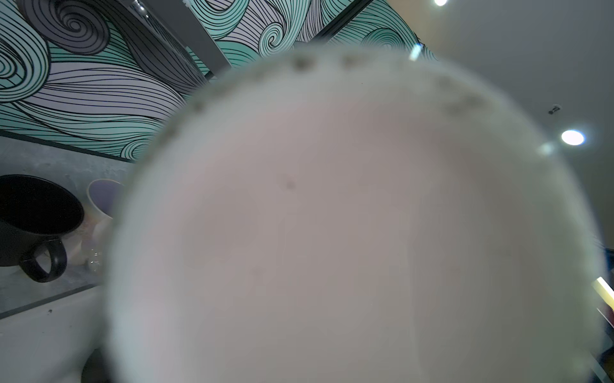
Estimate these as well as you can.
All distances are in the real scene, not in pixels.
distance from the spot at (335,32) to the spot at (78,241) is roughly 86.7 cm
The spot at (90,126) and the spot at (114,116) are 5.5 cm apart.
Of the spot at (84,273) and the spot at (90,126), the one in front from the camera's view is the spot at (84,273).
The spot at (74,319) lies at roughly 30.8 cm from the camera.
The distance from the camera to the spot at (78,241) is 32.4 cm.
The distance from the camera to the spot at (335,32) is 75.3 cm.
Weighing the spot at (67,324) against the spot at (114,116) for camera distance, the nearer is the spot at (67,324).
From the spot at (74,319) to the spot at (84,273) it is 7.6 cm.
